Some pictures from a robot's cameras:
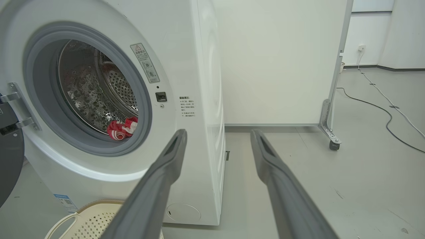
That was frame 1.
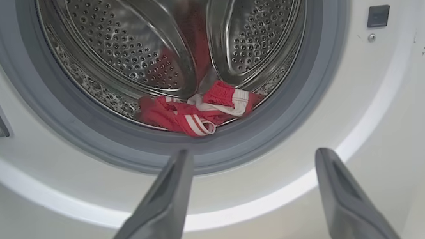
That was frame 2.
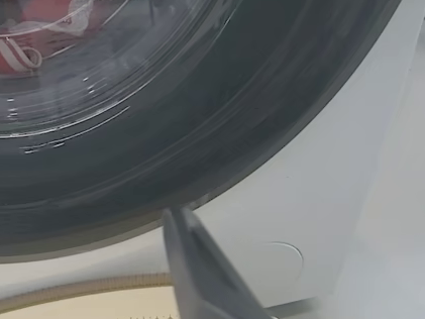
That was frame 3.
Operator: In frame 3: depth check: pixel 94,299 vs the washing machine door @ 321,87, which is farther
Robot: pixel 94,299
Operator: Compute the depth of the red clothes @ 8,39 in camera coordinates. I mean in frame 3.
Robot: roughly 33.4 cm
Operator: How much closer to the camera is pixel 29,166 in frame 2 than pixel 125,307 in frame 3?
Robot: 8.0 cm
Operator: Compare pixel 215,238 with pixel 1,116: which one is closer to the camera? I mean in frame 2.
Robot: pixel 1,116
